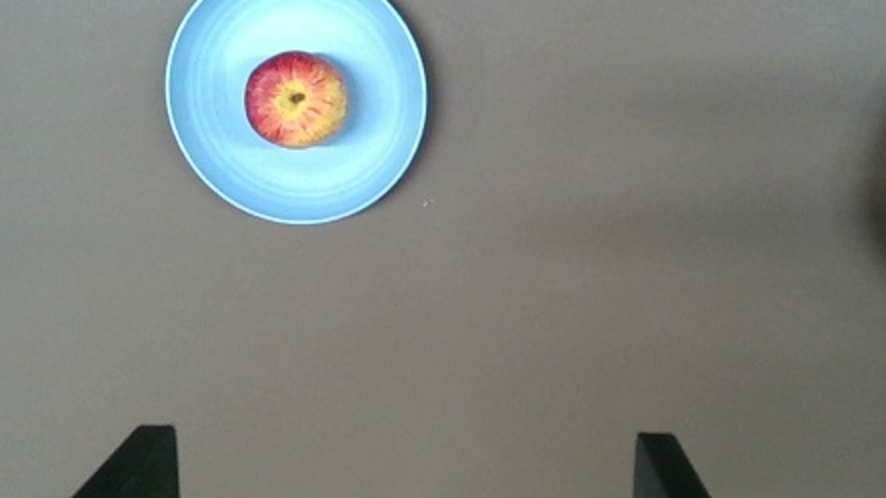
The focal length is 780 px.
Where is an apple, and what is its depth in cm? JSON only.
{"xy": [297, 97], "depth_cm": 53.9}
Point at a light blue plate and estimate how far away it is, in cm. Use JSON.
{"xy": [275, 7], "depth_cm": 58.5}
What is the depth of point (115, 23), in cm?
60.1
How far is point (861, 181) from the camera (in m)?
0.60
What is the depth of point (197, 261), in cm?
64.2
